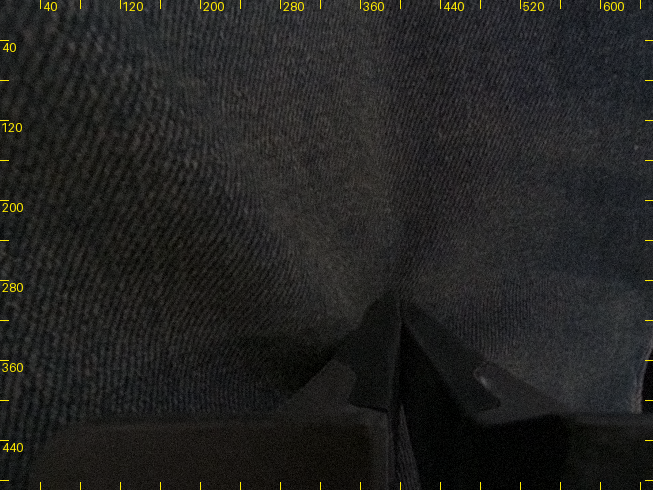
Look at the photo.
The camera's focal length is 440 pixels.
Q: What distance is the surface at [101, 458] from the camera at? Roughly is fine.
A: 0.04 meters
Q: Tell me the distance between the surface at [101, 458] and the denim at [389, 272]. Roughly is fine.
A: 0.08 meters
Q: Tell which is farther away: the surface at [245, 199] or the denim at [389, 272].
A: The denim at [389, 272]
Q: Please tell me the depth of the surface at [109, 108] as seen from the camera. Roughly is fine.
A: 0.07 meters
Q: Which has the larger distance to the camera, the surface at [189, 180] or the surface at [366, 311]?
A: The surface at [366, 311]
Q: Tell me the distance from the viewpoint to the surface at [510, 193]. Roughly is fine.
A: 0.11 meters
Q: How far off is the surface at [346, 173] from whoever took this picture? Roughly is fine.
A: 0.10 meters
